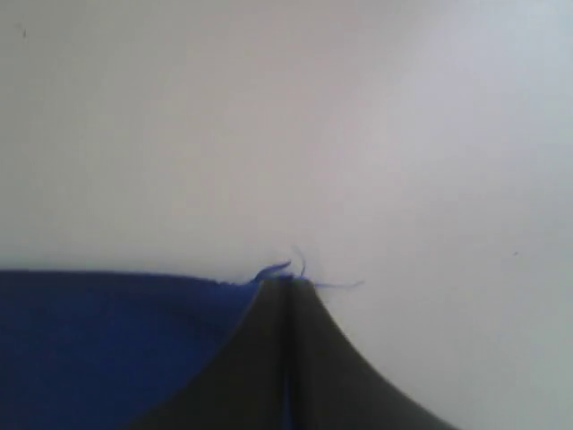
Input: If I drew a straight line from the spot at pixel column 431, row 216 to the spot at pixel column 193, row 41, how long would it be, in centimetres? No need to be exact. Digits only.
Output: 18
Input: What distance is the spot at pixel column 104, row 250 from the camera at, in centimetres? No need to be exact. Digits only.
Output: 22
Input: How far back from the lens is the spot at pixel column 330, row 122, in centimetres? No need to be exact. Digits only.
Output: 27
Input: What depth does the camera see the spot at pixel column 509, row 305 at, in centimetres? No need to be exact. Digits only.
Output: 25
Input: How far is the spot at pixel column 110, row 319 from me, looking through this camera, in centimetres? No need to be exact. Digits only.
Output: 21
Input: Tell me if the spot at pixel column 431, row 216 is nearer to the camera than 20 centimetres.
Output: No.
